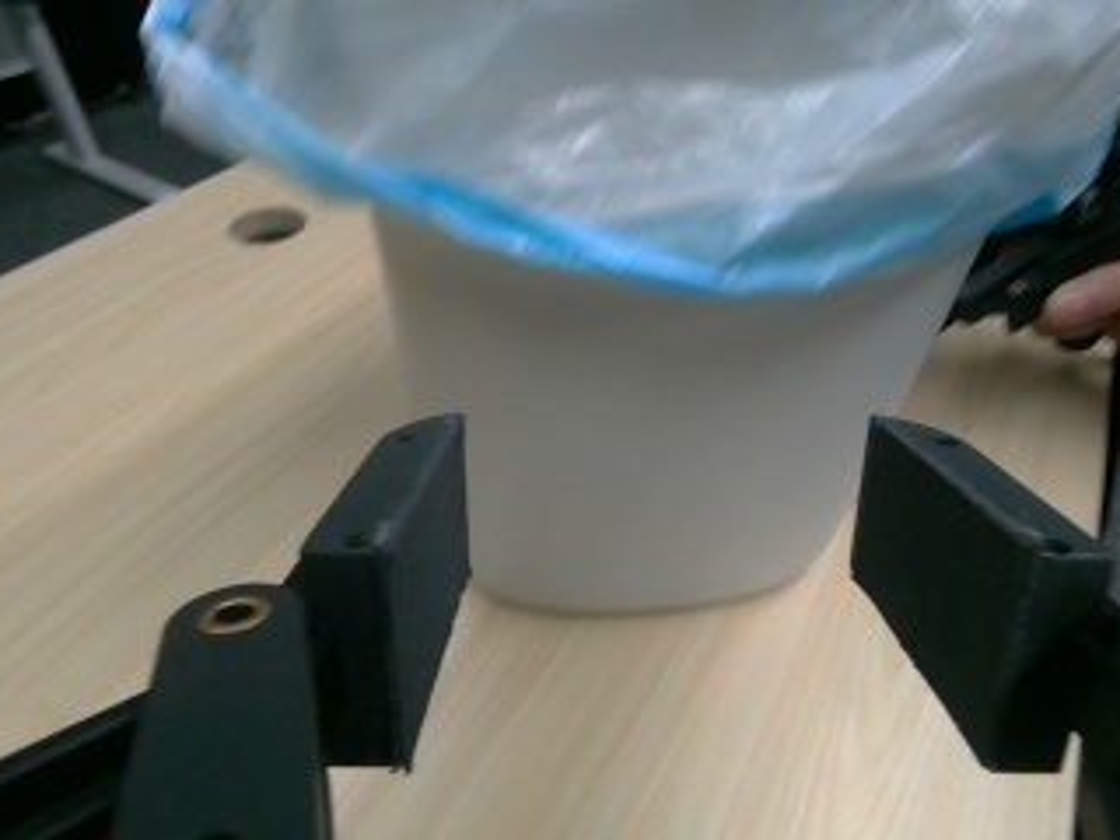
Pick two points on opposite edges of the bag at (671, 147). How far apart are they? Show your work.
Real size ≈ 20.1 cm
Edges: (222, 147), (1104, 147)
Apparent size = 1104 − 222 = 882 px
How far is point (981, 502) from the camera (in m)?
0.078
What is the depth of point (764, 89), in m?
0.146
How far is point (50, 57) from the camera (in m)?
1.679
